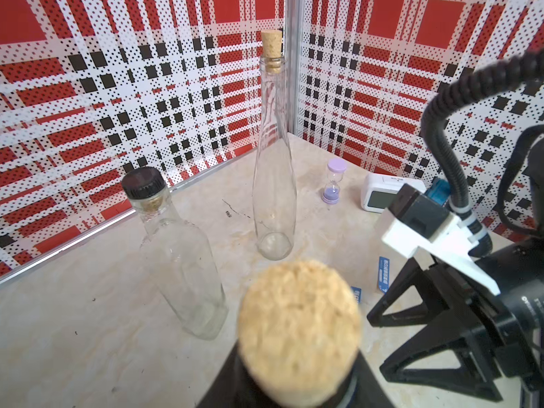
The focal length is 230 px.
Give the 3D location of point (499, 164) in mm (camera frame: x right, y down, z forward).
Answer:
(499, -82, 454)

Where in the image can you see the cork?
[299, 328]

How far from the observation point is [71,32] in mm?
385

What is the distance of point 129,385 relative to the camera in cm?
32.6

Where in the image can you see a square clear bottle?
[179, 254]

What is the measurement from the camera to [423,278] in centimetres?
21.4

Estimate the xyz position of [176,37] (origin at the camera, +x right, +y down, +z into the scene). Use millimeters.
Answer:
(-191, -318, 484)

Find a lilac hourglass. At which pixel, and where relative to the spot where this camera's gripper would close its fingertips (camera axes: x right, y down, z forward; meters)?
(333, 185), offset (0.138, -0.090, 0.436)

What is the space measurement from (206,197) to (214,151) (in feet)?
0.578

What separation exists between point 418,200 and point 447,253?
0.139 feet

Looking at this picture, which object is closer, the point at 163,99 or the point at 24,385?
the point at 24,385

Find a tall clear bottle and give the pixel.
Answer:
(272, 159)

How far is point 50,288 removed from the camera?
0.426m

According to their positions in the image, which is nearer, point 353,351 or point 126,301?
point 353,351

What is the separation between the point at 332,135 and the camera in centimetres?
73.9

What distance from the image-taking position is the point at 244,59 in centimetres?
61.1

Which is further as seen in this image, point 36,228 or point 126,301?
point 36,228

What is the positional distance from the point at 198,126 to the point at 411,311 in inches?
23.51

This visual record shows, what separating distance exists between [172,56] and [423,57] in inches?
21.13

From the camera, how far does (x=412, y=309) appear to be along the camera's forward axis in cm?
22.9

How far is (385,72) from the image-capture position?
53.6 cm
